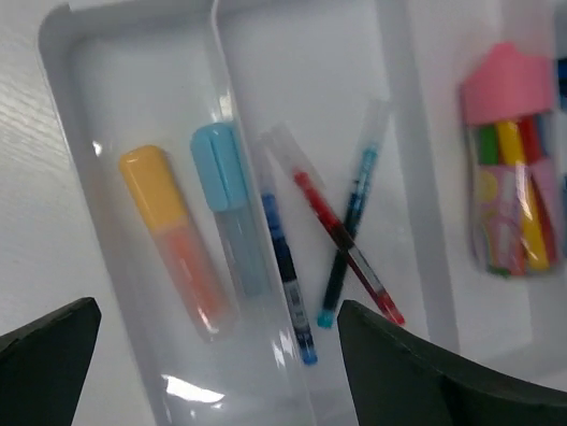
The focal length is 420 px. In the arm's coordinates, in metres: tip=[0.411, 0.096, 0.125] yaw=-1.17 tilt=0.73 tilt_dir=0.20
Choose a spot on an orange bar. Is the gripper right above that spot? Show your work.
Orange bar: at (175, 237)
Going straight down, the gripper lands at: (194, 261)
Offset right in the picture ≈ -0.011 m
Offset up in the picture ≈ 0.015 m
Picture right, in the arm's axes = (cos(yaw), sin(yaw)) = (cos(-1.17), sin(-1.17)) = (0.390, -0.921)
Picture up, in the arm's axes = (-sin(yaw), cos(yaw)) = (0.921, 0.390)
Move = offset right × picture right + offset up × picture up = -0.011 × (0.390, -0.921) + 0.015 × (0.921, 0.390) = (0.010, 0.016) m
Target = tip + move = (0.411, 0.096) + (0.010, 0.016) = (0.421, 0.112) m
Distance to move = √(0.010² + 0.016²) = 0.019 m
Lined up (within 0.02 m)? 0.019 < 0.02, so yes
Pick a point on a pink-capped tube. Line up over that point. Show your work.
Pink-capped tube: at (514, 161)
Going straight down, the gripper lands at: (194, 261)
Offset right in the picture ≈ 0.175 m
Offset up in the picture ≈ 0.057 m
Picture right, in the arm's axes = (cos(yaw), sin(yaw)) = (cos(-1.17), sin(-1.17)) = (0.390, -0.921)
Picture up, in the arm's axes = (-sin(yaw), cos(yaw)) = (0.921, 0.390)
Move = offset right × picture right + offset up × picture up = 0.175 × (0.390, -0.921) + 0.057 × (0.921, 0.390) = (0.121, -0.139) m
Target = tip + move = (0.411, 0.096) + (0.121, -0.139) = (0.532, -0.043) m
Distance to move = √(0.121² + (-0.139)²) = 0.184 m
Already lined up (within 0.02 m)? 0.184 ≥ 0.02, so no
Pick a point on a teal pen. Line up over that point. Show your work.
Teal pen: at (353, 214)
Going straight down, the gripper lands at: (194, 261)
Offset right in the picture ≈ 0.096 m
Offset up in the picture ≈ 0.027 m
Picture right, in the arm's axes = (cos(yaw), sin(yaw)) = (cos(-1.17), sin(-1.17)) = (0.390, -0.921)
Picture up, in the arm's axes = (-sin(yaw), cos(yaw)) = (0.921, 0.390)
Move = offset right × picture right + offset up × picture up = 0.096 × (0.390, -0.921) + 0.027 × (0.921, 0.390) = (0.062, -0.078) m
Target = tip + move = (0.411, 0.096) + (0.062, -0.078) = (0.473, 0.018) m
Distance to move = √(0.062² + (-0.078)²) = 0.100 m
Already lined up (within 0.02 m)? 0.100 ≥ 0.02, so no
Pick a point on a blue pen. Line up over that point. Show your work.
Blue pen: at (285, 270)
Going straight down, the gripper lands at: (194, 261)
Offset right in the picture ≈ 0.054 m
Offset up in the picture ≈ -0.006 m
Picture right, in the arm's axes = (cos(yaw), sin(yaw)) = (cos(-1.17), sin(-1.17)) = (0.390, -0.921)
Picture up, in the arm's axes = (-sin(yaw), cos(yaw)) = (0.921, 0.390)
Move = offset right × picture right + offset up × picture up = 0.054 × (0.390, -0.921) + (-0.006) × (0.921, 0.390) = (0.016, -0.052) m
Target = tip + move = (0.411, 0.096) + (0.016, -0.052) = (0.427, 0.044) m
Distance to move = √(0.016² + (-0.052)²) = 0.054 m
Already lined up (within 0.02 m)? 0.054 ≥ 0.02, so no
